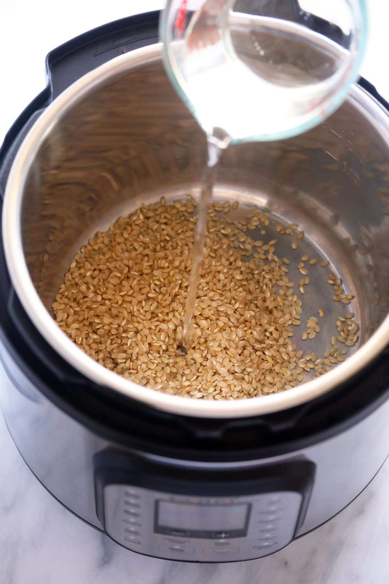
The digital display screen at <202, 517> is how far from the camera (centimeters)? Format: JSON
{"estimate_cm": 55.6}
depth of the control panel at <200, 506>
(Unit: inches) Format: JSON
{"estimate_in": 21.4}
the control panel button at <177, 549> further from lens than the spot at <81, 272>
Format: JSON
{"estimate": false}
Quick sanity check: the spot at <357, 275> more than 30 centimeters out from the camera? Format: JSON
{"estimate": true}
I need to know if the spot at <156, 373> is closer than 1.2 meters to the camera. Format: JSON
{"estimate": true}
